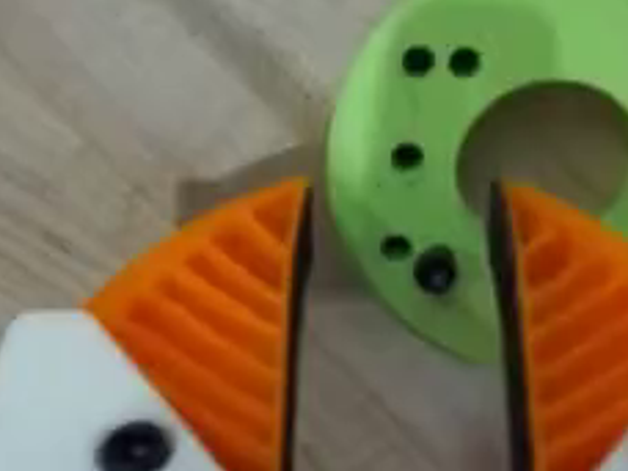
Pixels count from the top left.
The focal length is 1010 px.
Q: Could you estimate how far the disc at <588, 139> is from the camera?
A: 213 mm
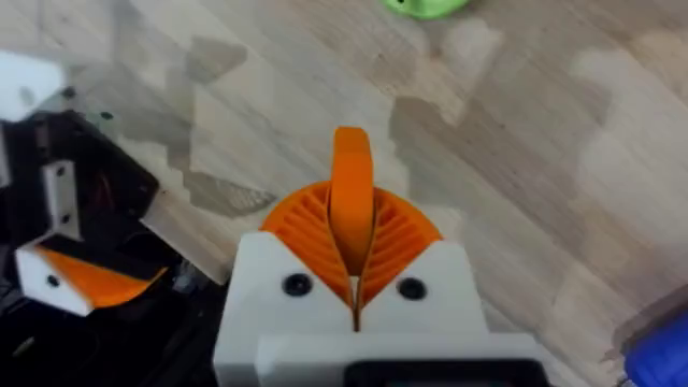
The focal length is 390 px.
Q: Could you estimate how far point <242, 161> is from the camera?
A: 400 mm
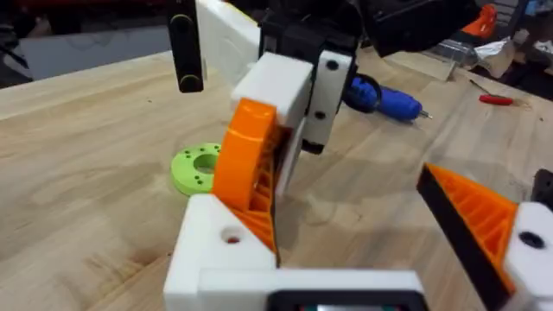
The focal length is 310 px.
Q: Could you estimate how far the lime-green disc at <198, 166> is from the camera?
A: 399 mm
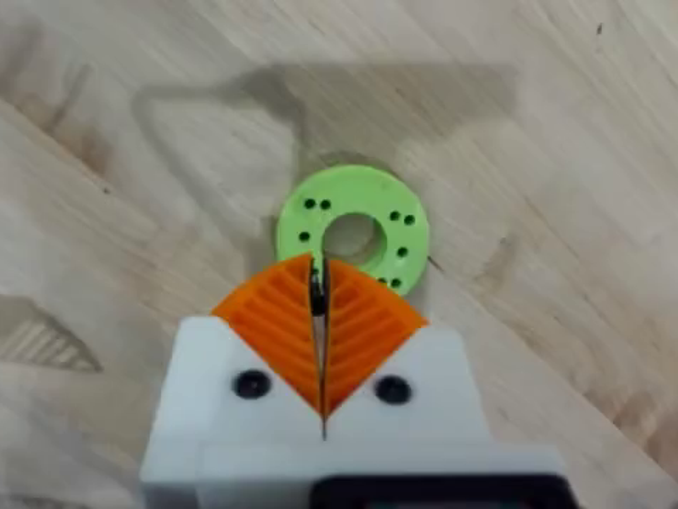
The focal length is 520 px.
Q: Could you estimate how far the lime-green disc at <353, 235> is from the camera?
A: 311 mm
